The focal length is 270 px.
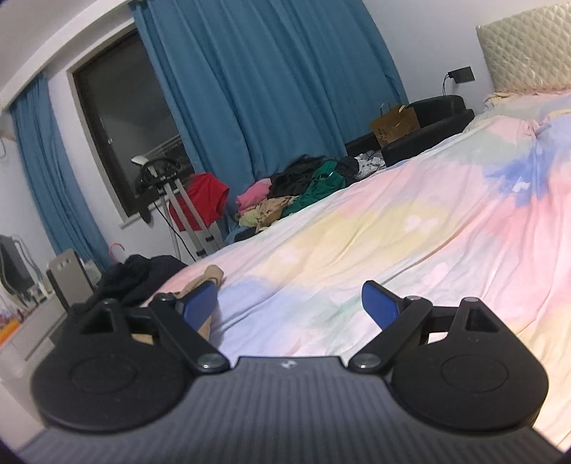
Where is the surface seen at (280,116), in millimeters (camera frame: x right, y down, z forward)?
(-68, -716, 1693)

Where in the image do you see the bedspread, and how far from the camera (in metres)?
(357, 228), 0.578 metres

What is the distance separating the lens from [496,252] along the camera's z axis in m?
0.295

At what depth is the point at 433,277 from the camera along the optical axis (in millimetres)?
345

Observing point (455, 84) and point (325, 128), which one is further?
point (325, 128)

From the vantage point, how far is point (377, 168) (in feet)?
4.781

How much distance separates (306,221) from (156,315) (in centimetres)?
63.1

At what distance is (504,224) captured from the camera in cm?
32.4

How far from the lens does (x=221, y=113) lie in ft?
5.279

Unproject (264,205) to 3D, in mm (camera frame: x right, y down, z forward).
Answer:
(-146, -98, 1501)

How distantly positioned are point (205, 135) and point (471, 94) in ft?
5.617

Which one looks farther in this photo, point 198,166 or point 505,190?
point 198,166

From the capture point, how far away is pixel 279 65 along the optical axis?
1.605 meters

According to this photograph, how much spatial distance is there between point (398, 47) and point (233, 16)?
4.057ft

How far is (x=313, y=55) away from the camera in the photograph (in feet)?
5.427

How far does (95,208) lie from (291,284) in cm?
202.0

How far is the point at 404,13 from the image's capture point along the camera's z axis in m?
1.267

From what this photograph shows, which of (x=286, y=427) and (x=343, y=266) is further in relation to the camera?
(x=343, y=266)
